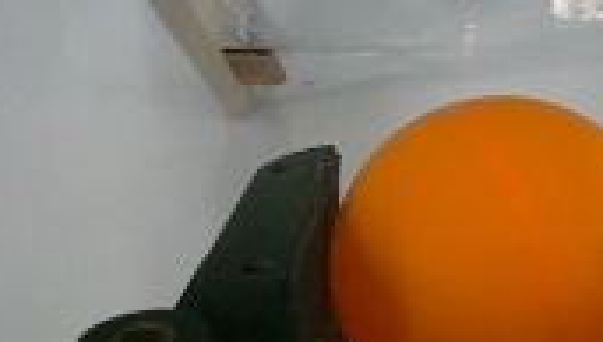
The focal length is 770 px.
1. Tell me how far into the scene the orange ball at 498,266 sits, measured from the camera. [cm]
Roughly 8.4 cm
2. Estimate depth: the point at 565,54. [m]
Roughly 0.295 m
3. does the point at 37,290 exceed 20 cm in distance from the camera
Yes
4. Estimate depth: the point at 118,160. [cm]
Roughly 34.0 cm
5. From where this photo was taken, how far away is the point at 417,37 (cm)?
Roughly 31.2 cm
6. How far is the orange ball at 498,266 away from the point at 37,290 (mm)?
Roughly 292 mm
